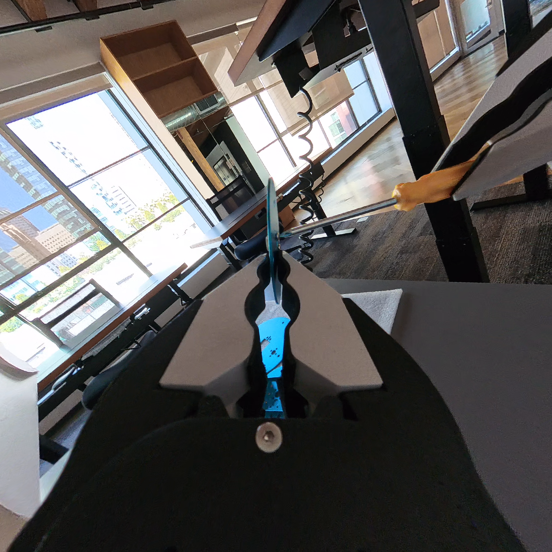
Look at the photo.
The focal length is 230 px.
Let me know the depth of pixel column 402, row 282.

31.4 centimetres

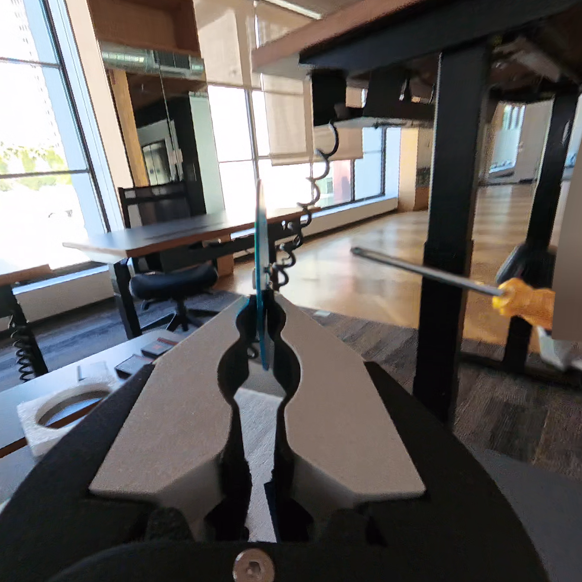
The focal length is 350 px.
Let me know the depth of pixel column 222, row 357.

9.5 centimetres

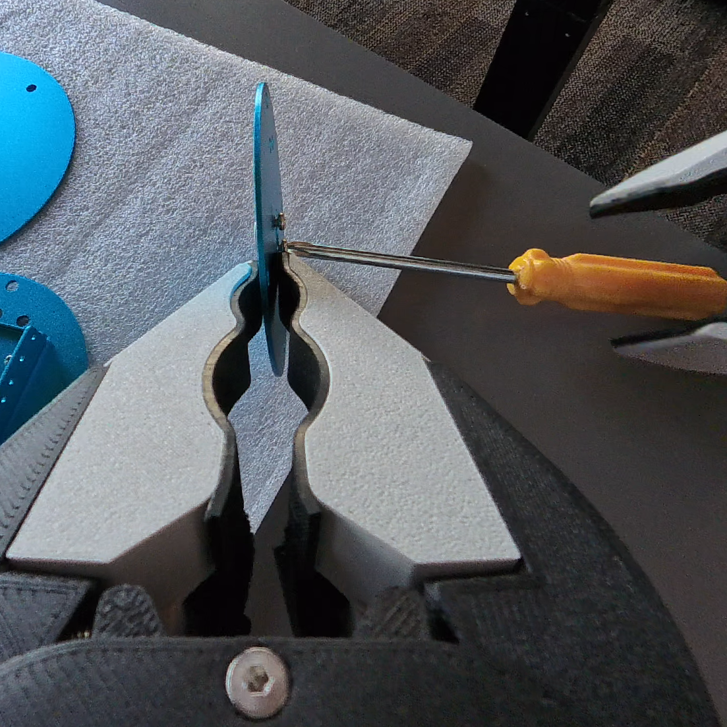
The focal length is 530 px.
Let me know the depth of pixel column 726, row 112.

124.6 centimetres

